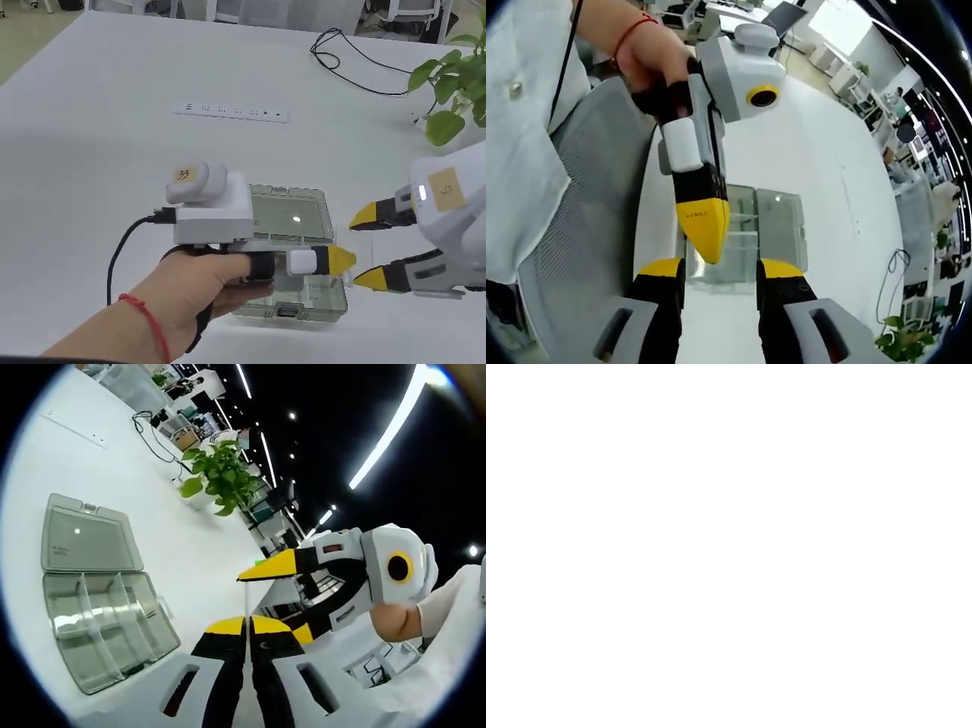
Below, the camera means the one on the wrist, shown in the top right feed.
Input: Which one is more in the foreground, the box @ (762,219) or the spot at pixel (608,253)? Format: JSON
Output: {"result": "spot at pixel (608,253)"}
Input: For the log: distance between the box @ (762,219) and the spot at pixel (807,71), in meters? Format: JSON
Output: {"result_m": 4.002}
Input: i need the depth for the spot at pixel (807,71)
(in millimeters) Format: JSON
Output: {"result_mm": 3019}
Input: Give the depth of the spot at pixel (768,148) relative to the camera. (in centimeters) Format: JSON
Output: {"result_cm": 42.7}
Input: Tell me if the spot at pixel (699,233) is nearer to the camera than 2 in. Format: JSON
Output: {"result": false}
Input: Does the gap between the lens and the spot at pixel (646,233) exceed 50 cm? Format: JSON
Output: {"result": false}
